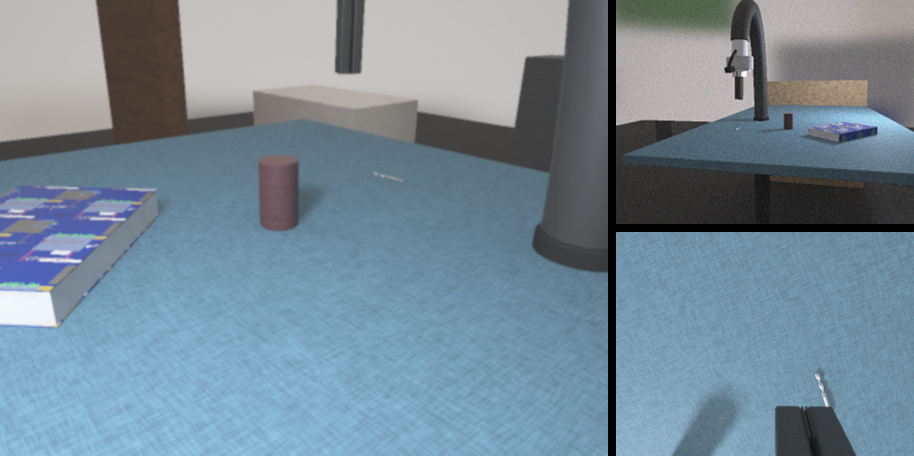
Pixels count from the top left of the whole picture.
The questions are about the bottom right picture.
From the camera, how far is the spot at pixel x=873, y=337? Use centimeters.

25.2

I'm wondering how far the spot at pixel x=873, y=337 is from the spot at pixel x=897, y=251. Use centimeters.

9.5

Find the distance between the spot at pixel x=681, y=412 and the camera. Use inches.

10.9

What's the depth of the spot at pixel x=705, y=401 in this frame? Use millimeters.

273

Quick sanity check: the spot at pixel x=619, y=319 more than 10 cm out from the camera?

yes

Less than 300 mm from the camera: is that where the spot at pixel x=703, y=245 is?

yes

